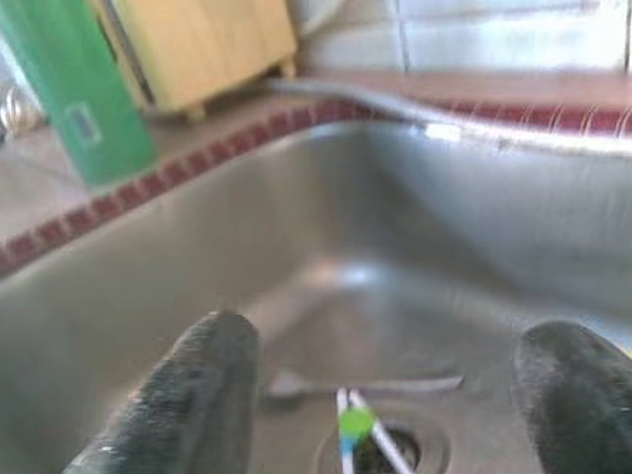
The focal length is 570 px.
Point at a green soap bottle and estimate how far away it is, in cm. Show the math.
Position in the image: (41, 11)
Opposite edges: (33, 88), (109, 50)
Apparent span = sqrt((109 - 33)^2 + (88 - 50)^2) = 85 px
Real span ≈ 5.7 cm
Distance = focal length * real span / apparent span = 570 * 5.7 / 85 = 38.2 cm
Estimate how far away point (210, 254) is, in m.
0.45
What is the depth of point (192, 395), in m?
0.07
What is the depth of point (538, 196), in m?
0.34
